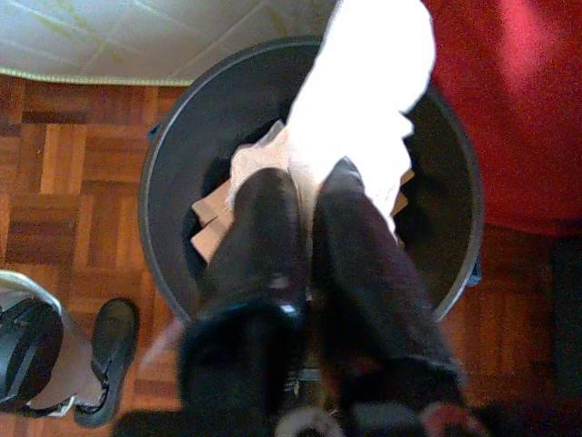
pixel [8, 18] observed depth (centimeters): 43.2
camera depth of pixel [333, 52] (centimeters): 10.4
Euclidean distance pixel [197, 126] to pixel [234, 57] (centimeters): 8.0
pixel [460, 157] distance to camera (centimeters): 28.6
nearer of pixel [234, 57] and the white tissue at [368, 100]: white tissue at [368, 100]
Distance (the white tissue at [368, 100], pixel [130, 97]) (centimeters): 60.3
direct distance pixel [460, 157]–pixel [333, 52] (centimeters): 22.0
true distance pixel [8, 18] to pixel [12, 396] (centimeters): 42.4
